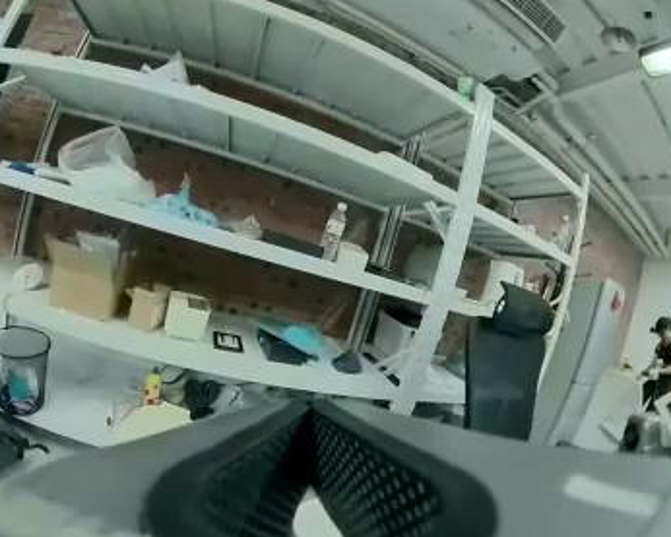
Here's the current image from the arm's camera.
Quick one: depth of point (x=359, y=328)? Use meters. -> I'd say 1.64 m.
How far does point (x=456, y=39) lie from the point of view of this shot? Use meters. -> About 1.38 m from the camera.
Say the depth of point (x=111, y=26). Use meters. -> Around 0.87 m.
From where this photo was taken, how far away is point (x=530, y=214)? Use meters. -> Somewhere near 2.20 m.
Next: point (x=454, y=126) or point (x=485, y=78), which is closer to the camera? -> Pretty sure it's point (x=454, y=126).
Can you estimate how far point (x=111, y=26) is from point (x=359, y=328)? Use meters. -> Around 2.04 m, point to point.
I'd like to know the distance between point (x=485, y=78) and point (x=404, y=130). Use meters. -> About 0.80 m, straight-line.
